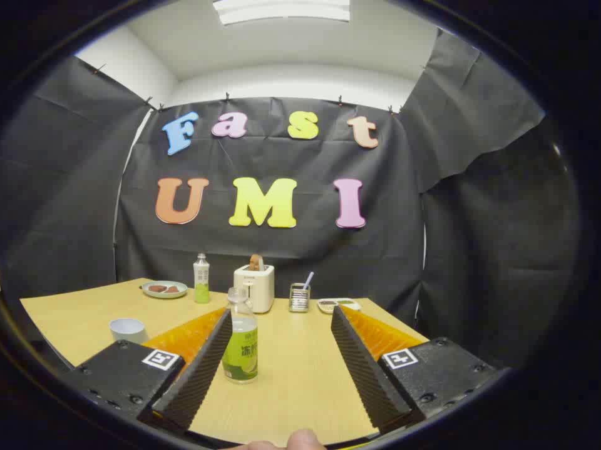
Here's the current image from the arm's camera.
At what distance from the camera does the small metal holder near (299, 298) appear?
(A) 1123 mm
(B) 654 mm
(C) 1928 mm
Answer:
B
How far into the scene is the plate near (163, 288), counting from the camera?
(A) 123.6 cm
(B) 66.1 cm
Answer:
B
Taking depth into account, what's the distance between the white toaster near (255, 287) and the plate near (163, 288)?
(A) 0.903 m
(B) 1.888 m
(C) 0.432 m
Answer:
C
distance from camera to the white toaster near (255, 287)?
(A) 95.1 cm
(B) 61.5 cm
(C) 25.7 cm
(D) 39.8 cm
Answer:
B
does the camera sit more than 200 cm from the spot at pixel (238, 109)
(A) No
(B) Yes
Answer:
A
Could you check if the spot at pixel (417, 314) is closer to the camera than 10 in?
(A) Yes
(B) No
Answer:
B
